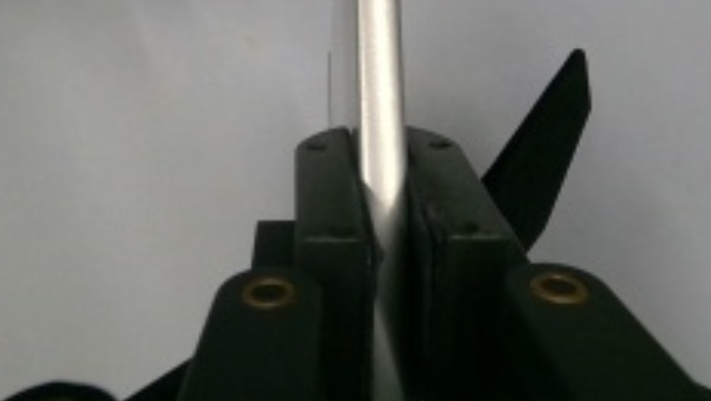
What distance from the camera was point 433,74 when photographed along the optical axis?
0.29 m

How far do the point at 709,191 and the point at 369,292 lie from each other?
0.810 feet

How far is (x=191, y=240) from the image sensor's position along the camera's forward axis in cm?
28.9

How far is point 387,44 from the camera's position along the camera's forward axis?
9.2 centimetres

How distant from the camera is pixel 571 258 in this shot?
10.97 inches

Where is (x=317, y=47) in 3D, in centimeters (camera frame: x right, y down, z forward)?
(-1.8, -7.0, 29.9)

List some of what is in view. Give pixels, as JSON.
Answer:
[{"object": "black stand leg", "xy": [547, 142]}]

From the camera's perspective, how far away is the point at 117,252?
0.951ft

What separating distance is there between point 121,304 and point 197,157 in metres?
0.07

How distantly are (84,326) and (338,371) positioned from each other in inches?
9.44

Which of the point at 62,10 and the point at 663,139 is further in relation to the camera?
the point at 62,10

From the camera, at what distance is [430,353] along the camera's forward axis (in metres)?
0.08

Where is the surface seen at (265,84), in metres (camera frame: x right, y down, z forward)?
(-0.041, -0.053, 0.298)

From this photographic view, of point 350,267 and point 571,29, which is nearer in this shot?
point 350,267

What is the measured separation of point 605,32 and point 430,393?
25.3cm

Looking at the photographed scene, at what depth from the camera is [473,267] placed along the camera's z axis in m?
0.08

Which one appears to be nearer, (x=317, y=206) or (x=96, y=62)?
(x=317, y=206)

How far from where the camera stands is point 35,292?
0.950 feet
